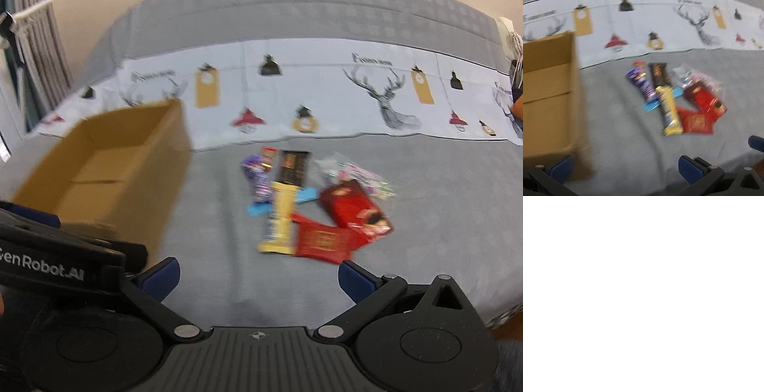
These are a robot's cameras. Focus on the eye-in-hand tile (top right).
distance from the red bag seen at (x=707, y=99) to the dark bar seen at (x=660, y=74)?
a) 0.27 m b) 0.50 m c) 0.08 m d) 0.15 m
d
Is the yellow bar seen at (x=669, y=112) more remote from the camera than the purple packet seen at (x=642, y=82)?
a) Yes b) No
b
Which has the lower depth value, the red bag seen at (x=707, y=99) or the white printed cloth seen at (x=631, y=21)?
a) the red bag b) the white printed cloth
a
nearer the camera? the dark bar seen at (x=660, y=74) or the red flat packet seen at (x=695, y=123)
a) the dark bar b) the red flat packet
b
